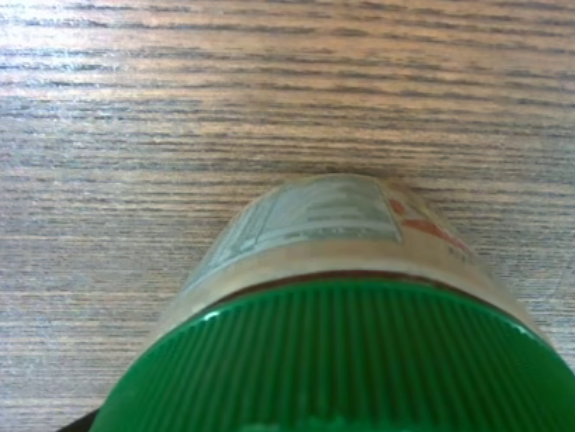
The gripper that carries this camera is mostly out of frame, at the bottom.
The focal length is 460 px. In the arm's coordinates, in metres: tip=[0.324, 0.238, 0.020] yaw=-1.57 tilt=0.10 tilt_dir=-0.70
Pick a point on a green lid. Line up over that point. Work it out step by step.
Green lid: pixel (363, 391)
Spot straight below the gripper: (346, 340)
Error right in the image ≈ -0.001 m
Error up in the image ≈ 0.032 m (measured parallel to the ground, though from here the point appears below the landing spot)
Image right, in the arm's axes = (cos(yaw), sin(yaw)) = (cos(-1.57), sin(-1.57)) = (0.001, -1.000)
Image up, in the arm's axes = (-sin(yaw), cos(yaw)) = (1.000, 0.001)
Move = error right × image right + error up × image up = -0.001 × (0.001, -1.000) + 0.032 × (1.000, 0.001) = (0.032, 0.001) m
Goal = tip + move = (0.324, 0.238) + (0.032, 0.001) = (0.356, 0.239) m
Length of the move = √(0.032² + 0.001²) = 0.032 m
Lined up to begin with (within 0.02 m)? 0.032 ≥ 0.02, so no
